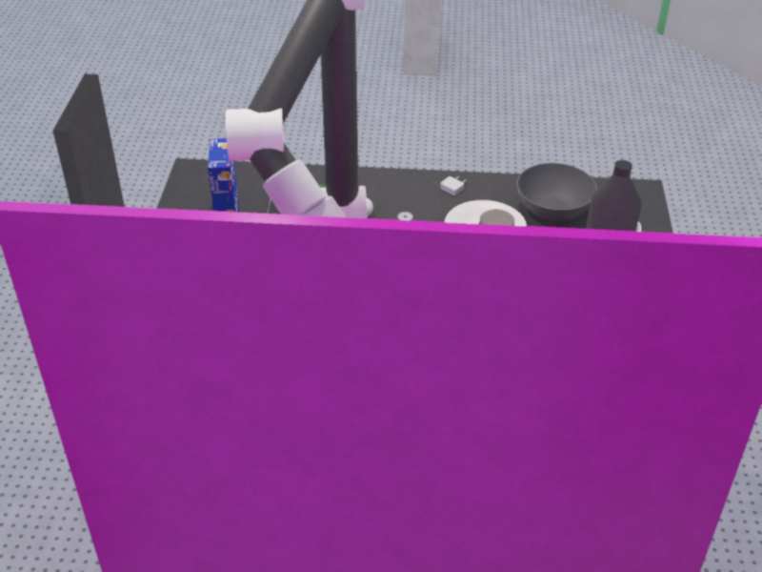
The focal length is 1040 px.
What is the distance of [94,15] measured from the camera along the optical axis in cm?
483.8

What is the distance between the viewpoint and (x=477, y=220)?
2.162 meters

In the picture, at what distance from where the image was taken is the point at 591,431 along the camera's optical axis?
1.616m

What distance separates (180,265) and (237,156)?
0.729 feet

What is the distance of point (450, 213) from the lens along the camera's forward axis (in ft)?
7.061

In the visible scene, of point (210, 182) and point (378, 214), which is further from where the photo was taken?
point (378, 214)

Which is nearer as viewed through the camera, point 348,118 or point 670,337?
point 670,337

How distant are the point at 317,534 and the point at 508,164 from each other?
2363 mm

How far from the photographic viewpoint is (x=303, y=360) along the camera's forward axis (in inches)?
61.37

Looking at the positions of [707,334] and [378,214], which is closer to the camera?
[707,334]

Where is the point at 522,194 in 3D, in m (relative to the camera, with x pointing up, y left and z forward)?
(0.189, -0.290, 2.135)

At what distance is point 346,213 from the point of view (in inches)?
73.50

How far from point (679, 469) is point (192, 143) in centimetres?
280.9

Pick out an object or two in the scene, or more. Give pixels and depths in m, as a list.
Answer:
- bowl (555,191): 2.227 m

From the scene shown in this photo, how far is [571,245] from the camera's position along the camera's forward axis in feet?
4.513

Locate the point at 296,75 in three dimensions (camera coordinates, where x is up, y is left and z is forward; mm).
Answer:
(321, 129, 1591)

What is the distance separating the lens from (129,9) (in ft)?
16.040

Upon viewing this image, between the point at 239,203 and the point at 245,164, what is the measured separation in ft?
0.472
